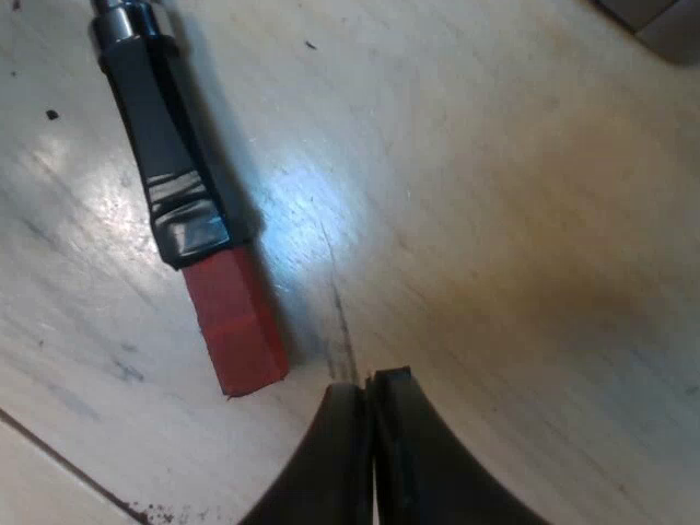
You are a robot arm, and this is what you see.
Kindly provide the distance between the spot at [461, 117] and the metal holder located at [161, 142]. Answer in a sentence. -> I'd say 0.101m.
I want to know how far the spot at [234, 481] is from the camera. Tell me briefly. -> Around 0.250m.
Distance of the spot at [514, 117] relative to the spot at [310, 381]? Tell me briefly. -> 0.118m or so.
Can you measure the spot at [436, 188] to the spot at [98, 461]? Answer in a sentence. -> The distance is about 0.160m.
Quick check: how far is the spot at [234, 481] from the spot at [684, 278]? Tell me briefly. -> About 0.178m.
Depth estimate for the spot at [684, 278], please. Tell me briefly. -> Approximately 0.236m.
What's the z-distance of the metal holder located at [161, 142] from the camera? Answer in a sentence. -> Its depth is about 0.211m.
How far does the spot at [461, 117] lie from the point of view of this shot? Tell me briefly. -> Estimated at 0.232m.
